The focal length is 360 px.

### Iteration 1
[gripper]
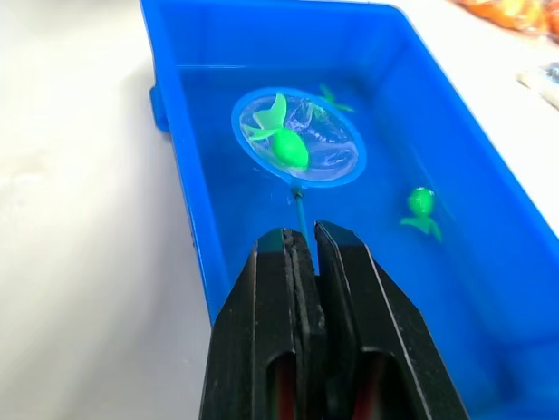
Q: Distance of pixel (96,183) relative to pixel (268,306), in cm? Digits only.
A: 19
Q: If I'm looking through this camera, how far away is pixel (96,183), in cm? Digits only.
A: 22

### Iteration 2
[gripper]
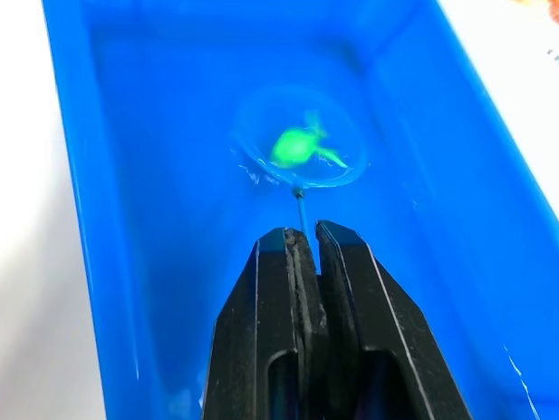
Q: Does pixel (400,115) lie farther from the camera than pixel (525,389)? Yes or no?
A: Yes
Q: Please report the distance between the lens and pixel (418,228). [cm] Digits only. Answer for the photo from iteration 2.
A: 21
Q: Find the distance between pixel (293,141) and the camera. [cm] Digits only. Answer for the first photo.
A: 18
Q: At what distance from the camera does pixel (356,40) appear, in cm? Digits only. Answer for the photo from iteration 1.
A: 27
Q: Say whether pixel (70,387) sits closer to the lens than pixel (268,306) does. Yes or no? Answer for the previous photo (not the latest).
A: No
